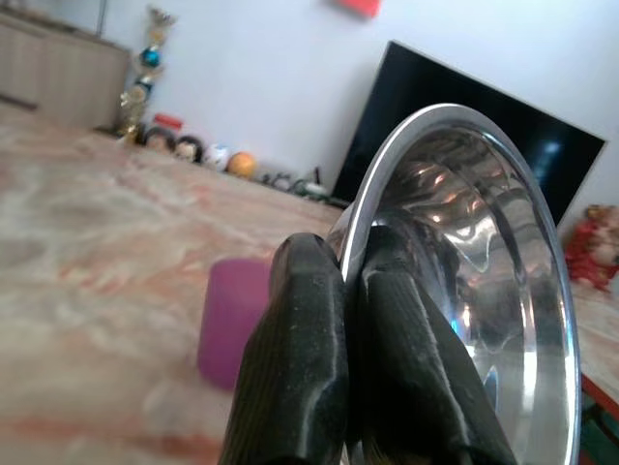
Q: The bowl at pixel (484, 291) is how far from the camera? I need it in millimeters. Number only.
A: 186
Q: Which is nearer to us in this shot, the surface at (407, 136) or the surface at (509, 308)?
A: surface at (407, 136)
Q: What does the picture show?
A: A black gripper holds a shiny metal dish by its rim over a marble-patterned surface, with a purple object, small figurines, a trophy and a black screen behind it.
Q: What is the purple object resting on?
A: The purple object is on the marble-patterned surface.
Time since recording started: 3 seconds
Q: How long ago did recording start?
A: 3 seconds ago
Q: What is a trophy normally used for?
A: A trophy is normally given as an award for winning or achieving something.
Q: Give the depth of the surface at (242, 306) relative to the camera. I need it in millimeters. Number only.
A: 261
